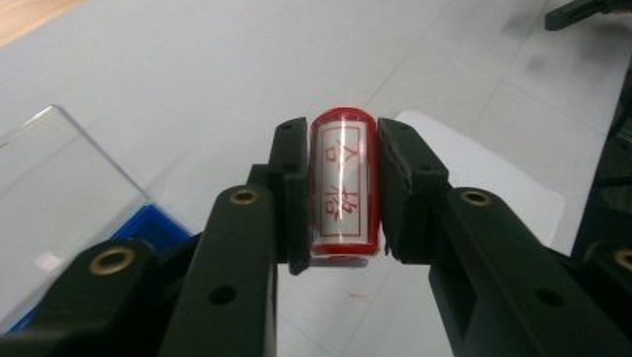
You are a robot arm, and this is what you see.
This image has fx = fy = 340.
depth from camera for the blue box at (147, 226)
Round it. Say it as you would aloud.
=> Twenty-three centimetres.
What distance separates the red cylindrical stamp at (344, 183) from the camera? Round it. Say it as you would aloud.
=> Ten centimetres.
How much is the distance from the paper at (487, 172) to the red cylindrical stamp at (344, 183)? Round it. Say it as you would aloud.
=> Twenty-two centimetres.
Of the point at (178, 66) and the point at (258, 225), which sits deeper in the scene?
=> The point at (178, 66).
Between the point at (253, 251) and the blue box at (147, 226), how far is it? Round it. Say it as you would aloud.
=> Nineteen centimetres.
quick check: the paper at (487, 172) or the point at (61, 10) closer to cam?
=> The paper at (487, 172).
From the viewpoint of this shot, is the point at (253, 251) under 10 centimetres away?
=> Yep.
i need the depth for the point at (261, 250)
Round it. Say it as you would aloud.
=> Six centimetres.
